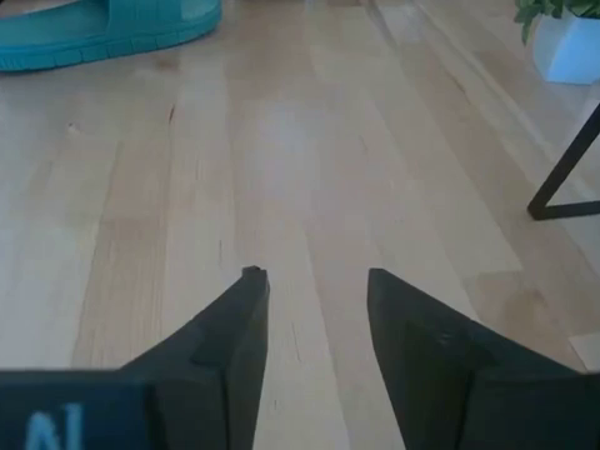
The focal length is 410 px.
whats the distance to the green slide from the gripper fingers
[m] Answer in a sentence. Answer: The straight-line distance between the gripper tips and the green slide is 0.431m.
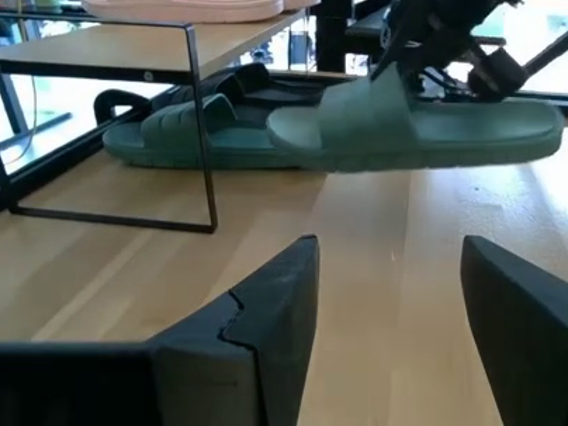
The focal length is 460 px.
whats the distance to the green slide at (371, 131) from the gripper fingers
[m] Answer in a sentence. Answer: The straight-line distance between the gripper tips and the green slide at (371, 131) is 0.259m.
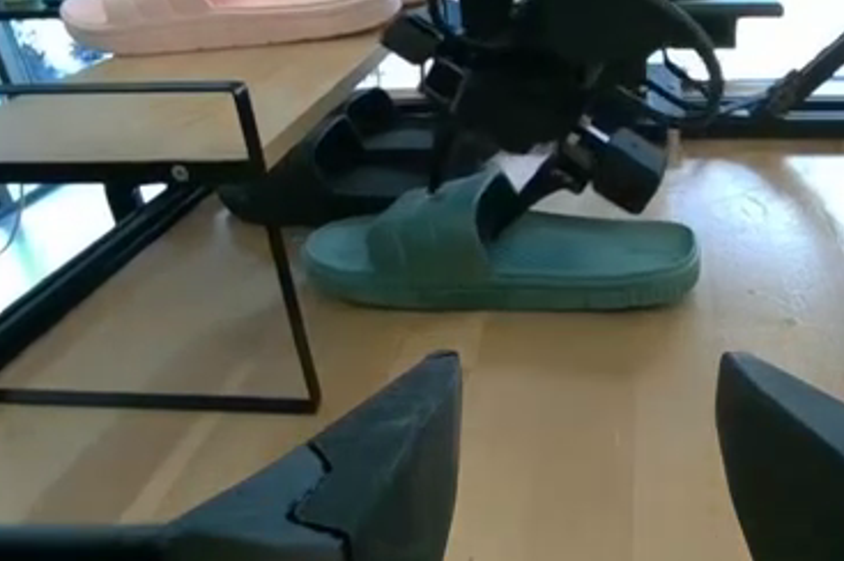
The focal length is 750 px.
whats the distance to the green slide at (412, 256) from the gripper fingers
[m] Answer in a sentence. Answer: The straight-line distance between the gripper tips and the green slide is 0.370m.
